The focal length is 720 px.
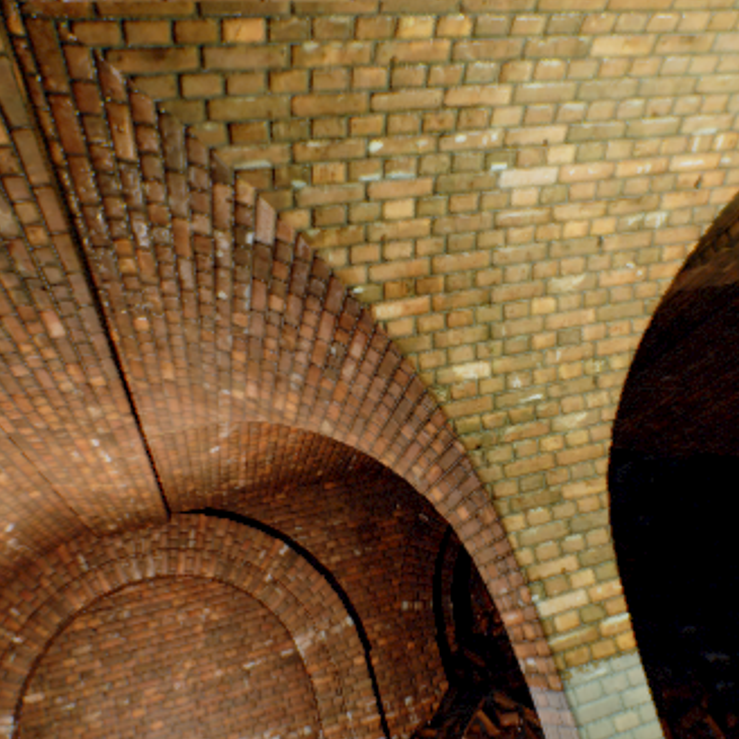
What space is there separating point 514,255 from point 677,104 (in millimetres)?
992

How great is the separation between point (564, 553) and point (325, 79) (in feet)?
8.37

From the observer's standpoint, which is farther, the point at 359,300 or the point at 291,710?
the point at 291,710

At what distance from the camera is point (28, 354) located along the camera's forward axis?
13.4 ft

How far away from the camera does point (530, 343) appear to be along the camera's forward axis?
12.2ft

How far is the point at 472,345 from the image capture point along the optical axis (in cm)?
364

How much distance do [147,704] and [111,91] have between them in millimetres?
7347

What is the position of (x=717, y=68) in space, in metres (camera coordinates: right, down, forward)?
(1.59, -1.35, 3.31)

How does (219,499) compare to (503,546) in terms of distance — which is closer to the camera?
(503,546)

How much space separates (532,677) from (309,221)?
2.68 m

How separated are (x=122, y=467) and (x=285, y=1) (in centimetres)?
457

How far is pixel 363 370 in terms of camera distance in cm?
391

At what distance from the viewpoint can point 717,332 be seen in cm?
701

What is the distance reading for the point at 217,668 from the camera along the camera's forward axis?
8310mm

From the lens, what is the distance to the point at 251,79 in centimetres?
274

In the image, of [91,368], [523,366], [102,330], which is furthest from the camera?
[91,368]

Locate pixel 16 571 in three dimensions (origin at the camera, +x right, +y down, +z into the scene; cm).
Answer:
(-375, 218, 780)

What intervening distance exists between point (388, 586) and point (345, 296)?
20.0 feet

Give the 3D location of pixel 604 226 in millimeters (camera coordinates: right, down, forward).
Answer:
(1195, -708, 3639)

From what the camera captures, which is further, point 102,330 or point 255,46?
point 102,330

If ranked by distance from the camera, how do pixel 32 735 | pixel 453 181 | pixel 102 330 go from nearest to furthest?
pixel 453 181 < pixel 102 330 < pixel 32 735

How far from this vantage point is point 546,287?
145 inches

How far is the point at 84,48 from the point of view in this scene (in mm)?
2517
